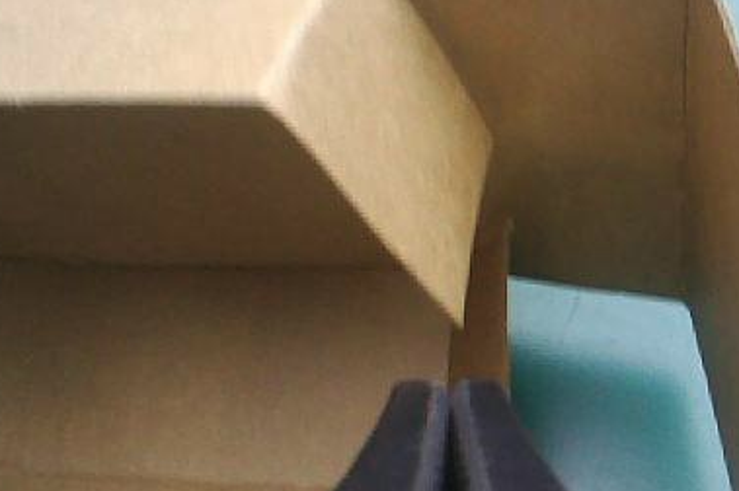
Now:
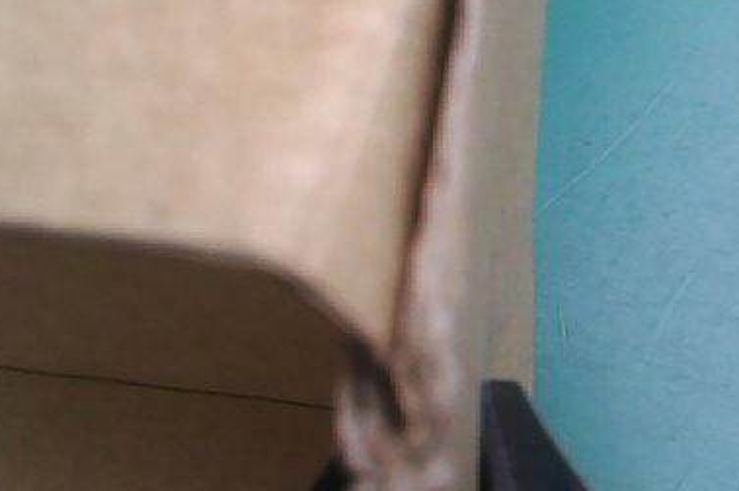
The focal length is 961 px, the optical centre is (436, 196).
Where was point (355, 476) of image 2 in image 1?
on the gripper
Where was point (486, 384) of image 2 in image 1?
on the gripper
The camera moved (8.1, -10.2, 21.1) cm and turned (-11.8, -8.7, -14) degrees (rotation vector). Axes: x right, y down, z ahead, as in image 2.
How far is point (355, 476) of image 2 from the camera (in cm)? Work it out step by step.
Same point in image 1: it moves with the camera, so can't triangulate
Depth by eye ~ 9.2 cm
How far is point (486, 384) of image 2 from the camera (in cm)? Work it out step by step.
Same point in image 1: it moves with the camera, so can't triangulate
Depth by eye ~ 11.5 cm
